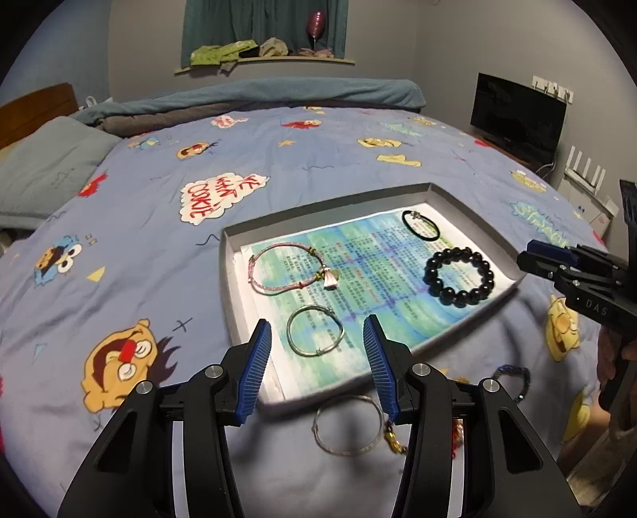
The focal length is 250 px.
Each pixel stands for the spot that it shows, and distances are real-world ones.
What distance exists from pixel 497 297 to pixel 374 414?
0.143 metres

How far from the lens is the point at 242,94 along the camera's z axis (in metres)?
0.858

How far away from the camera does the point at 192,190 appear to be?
366 millimetres

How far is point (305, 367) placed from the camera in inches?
6.79

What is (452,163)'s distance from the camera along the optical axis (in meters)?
0.499

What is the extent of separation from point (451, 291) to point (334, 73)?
93.97 inches

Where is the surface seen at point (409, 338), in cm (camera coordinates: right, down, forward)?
(7.5, 6.3, 18.8)

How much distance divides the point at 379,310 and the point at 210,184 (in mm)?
345

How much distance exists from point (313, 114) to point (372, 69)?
173.4 centimetres

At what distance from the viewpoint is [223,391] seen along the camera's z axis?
6.7cm

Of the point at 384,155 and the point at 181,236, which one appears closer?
the point at 181,236

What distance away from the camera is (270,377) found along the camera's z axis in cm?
16.5

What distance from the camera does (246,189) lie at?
1.200ft

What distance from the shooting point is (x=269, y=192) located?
361 mm

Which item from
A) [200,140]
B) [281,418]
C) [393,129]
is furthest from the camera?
[393,129]

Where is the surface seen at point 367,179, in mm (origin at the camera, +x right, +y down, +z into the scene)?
(84, -144, 399)

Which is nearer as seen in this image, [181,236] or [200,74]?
[181,236]

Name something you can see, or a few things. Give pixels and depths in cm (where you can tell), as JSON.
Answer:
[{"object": "silver bangle", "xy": [315, 330]}, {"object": "gold charm", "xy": [394, 442], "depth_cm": 13.1}, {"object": "dark beaded chain", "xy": [514, 377]}, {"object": "pink cord bracelet", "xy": [278, 268]}, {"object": "grey tray", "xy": [330, 204], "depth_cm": 28.2}, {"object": "monitor", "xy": [518, 112]}]
